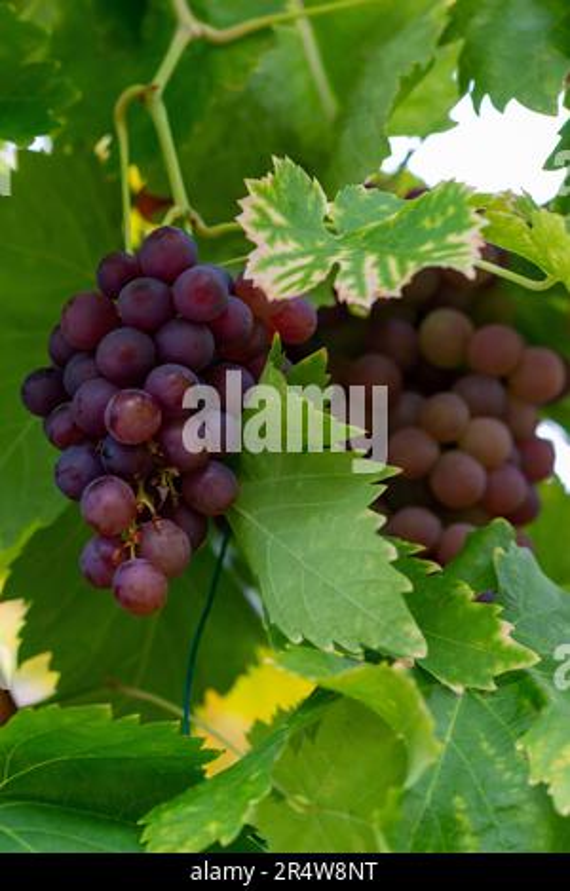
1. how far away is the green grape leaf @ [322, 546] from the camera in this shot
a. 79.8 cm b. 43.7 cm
a
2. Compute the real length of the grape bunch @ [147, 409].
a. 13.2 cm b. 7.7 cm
a
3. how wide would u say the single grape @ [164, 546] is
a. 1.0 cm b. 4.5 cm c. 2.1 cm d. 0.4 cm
c
